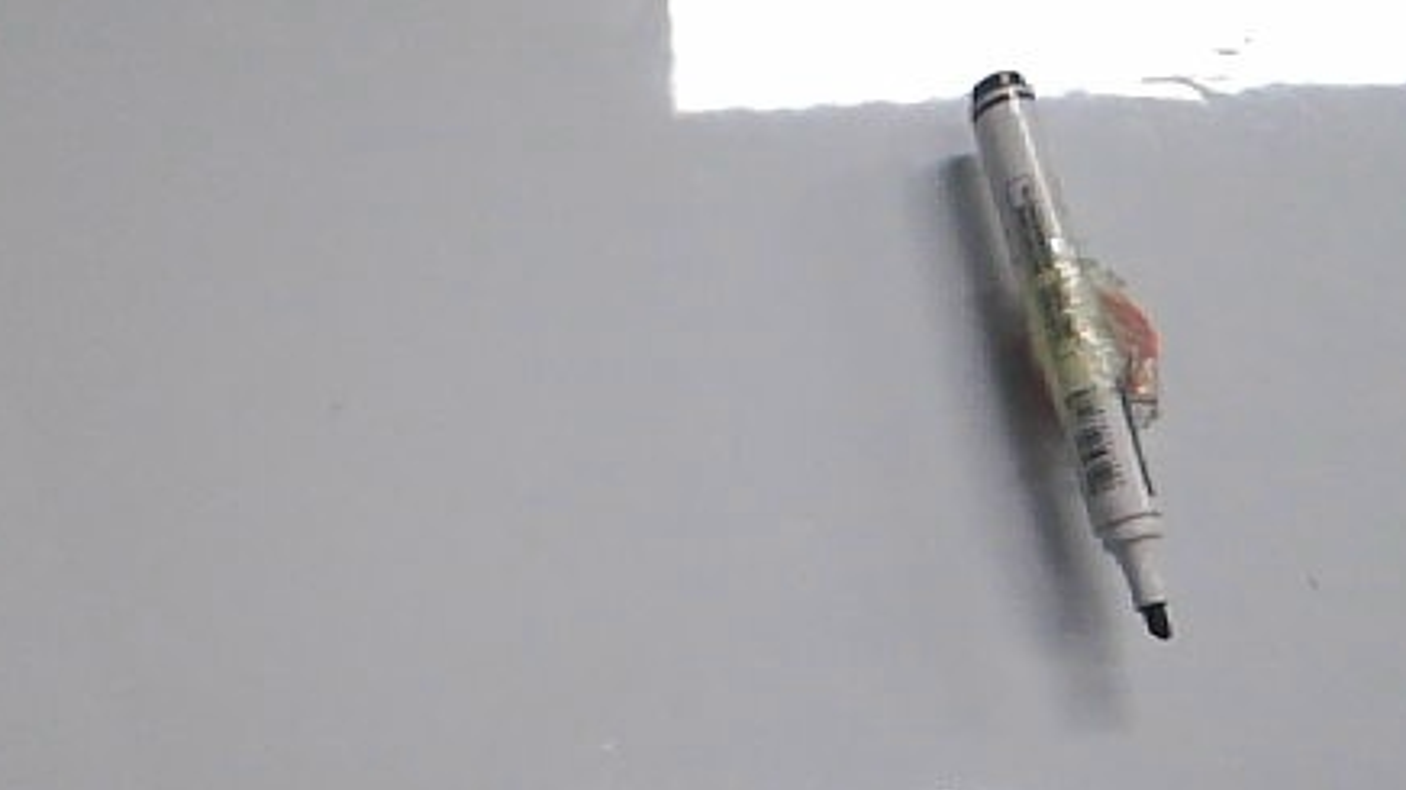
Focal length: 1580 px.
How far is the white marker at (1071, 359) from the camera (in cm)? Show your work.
Real size ~ 1.8 cm
Opposite edges: (1039, 370), (1118, 343)
Size in pixels = sqrt((1118 - 1039)**2 + (370 - 343)**2) = 83 px
Distance = focal length * real size / size in pixels = 1580 * 1.8 / 83 = 34.3 cm
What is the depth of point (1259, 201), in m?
0.392
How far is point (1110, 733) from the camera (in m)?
0.358
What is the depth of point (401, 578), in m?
0.358
